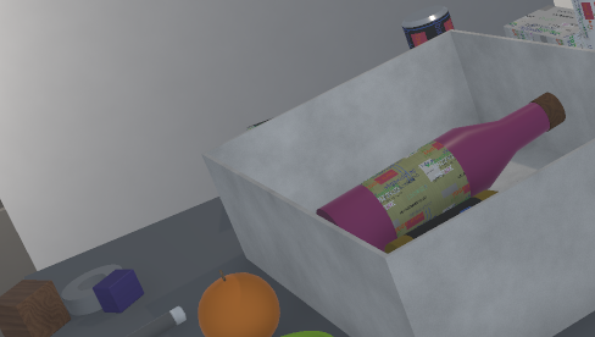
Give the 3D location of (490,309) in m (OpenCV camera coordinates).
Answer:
(0.135, 0.098, 0.767)

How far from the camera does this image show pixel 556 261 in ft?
2.563

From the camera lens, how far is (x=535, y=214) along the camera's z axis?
767mm

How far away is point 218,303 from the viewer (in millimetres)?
914

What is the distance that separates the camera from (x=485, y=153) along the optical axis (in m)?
0.913

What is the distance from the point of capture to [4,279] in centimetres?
205.9

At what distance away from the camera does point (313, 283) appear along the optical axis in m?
0.928

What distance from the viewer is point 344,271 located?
0.828 m

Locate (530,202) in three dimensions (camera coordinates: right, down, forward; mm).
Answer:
(162, 23, 763)

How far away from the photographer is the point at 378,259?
740 mm

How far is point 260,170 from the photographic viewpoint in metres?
1.112
